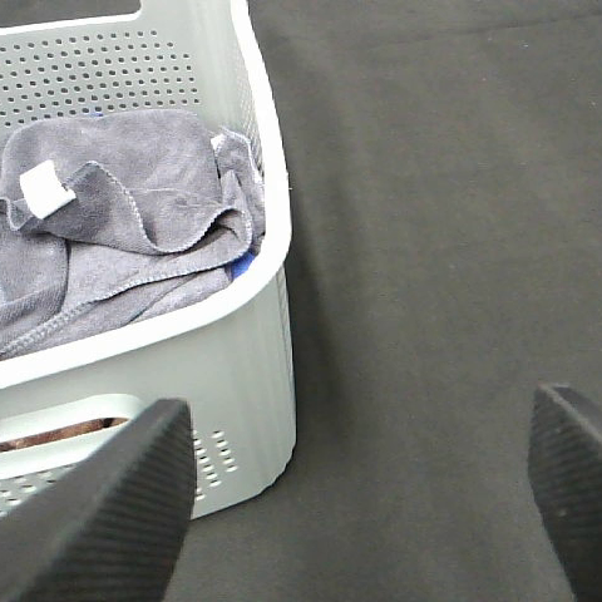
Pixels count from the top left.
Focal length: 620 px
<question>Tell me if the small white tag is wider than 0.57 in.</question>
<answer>Yes.</answer>
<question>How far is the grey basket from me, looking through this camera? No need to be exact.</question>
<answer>About 10 in.</answer>
